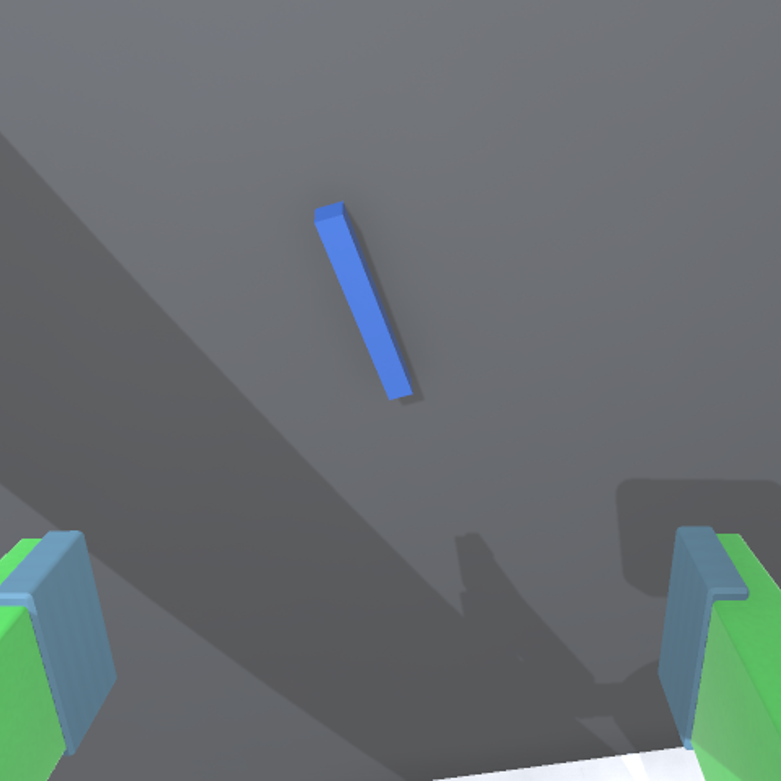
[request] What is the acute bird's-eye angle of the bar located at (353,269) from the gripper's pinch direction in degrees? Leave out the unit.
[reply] 76
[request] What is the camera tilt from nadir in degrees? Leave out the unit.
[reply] 41
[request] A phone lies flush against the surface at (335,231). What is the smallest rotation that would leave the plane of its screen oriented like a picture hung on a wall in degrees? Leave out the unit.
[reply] 90
